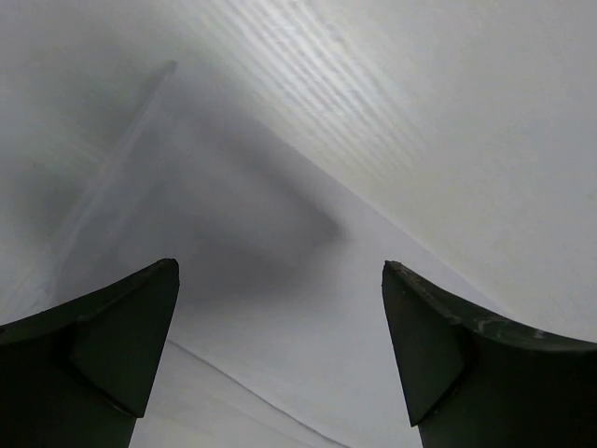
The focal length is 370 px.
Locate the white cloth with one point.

x=280, y=355

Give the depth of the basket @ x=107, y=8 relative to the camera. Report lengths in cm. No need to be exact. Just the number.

not in the image

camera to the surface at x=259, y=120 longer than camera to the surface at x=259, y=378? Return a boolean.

false

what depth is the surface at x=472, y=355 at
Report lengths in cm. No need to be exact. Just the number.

7

